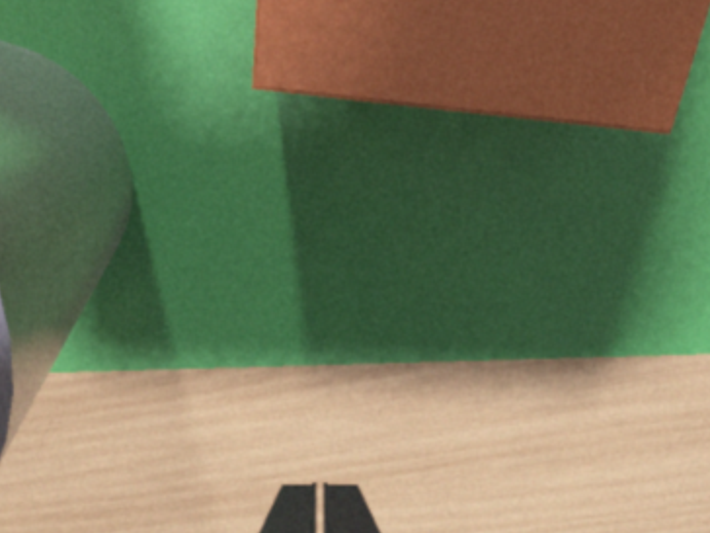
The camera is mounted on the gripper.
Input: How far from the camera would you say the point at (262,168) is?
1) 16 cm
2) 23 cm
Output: 1
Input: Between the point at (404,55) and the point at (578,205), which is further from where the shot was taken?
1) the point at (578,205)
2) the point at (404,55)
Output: 1
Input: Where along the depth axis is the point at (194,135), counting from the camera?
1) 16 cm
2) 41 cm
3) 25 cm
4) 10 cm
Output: 1
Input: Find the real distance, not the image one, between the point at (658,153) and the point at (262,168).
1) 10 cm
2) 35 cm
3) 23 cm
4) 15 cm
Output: 1
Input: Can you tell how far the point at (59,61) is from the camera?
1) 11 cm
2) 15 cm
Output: 2
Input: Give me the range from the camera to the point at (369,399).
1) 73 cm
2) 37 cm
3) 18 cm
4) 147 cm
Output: 3
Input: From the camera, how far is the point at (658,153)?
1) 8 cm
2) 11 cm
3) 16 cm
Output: 3
